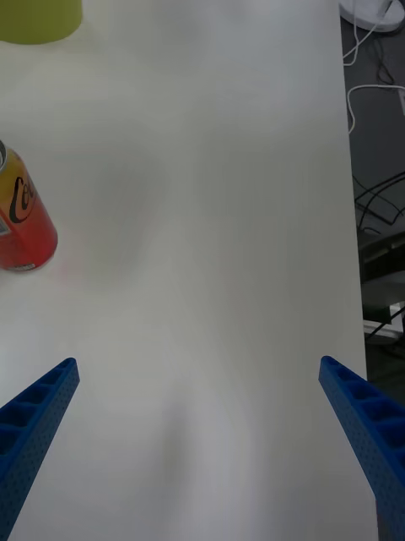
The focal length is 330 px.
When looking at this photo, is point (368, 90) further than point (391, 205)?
Yes

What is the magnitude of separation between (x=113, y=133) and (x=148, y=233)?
0.518 feet

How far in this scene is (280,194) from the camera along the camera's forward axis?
0.40 m

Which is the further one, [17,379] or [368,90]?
[368,90]

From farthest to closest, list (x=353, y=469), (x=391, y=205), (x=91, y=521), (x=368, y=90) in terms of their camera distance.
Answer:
(x=368, y=90)
(x=391, y=205)
(x=353, y=469)
(x=91, y=521)

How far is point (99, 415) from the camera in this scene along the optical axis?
0.27 metres

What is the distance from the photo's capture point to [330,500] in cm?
26.2

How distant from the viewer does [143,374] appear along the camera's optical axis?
29.0 cm

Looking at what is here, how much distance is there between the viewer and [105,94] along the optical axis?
1.469 ft

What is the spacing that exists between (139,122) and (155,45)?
6.96 inches

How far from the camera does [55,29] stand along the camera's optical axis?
0.48 meters

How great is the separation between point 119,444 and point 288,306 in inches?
7.79

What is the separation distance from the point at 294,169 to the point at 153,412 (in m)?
0.33

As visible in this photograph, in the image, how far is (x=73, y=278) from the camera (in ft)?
1.06

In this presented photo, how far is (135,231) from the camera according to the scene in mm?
354

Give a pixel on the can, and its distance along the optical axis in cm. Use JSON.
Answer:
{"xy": [21, 221], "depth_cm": 26.1}

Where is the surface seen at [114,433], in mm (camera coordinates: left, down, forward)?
(70, 130, 267)

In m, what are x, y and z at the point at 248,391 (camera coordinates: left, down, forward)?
(-0.042, 0.105, 0.292)
